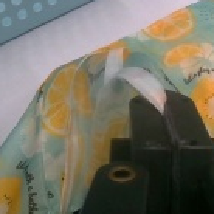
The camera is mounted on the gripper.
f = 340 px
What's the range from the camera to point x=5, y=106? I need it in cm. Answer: Roughly 27.1 centimetres.
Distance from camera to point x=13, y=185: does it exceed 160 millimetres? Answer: yes
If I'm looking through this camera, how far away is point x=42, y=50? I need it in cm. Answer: I'd estimate 30.0 centimetres.
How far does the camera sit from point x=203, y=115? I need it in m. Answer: Maybe 0.237 metres.
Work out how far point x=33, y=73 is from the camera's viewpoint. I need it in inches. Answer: Approximately 11.3 inches.
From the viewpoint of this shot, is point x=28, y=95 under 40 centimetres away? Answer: yes
